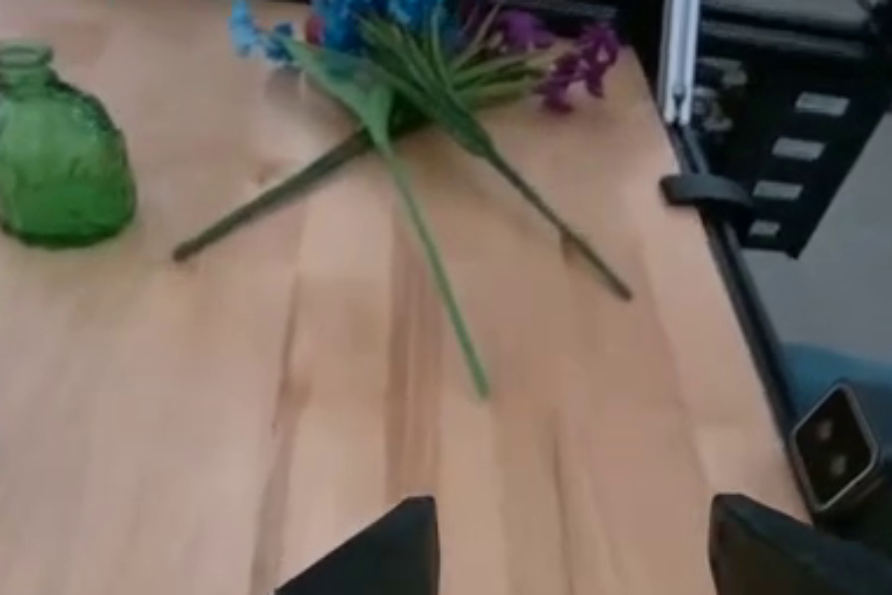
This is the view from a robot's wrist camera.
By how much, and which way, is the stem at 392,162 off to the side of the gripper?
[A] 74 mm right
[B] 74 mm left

[B]

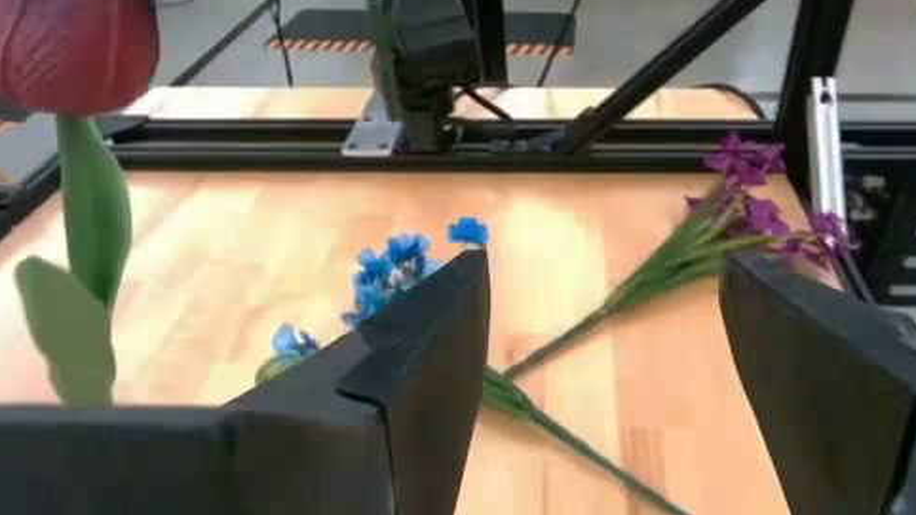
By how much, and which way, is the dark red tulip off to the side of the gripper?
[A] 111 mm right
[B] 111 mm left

[B]

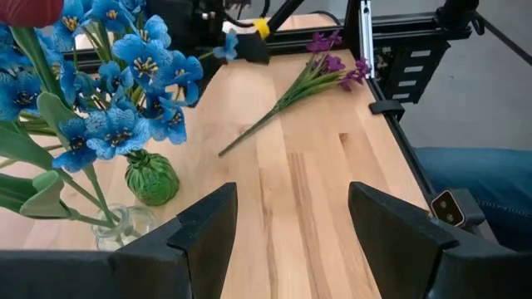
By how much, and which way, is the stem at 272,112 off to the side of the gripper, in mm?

4 mm left.

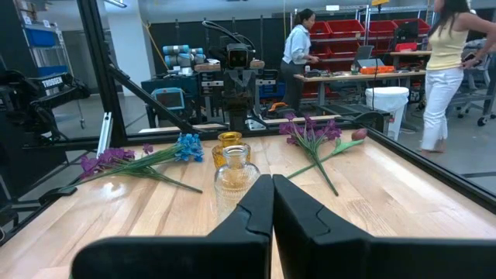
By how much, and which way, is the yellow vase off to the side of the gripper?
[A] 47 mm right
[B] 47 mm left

[B]

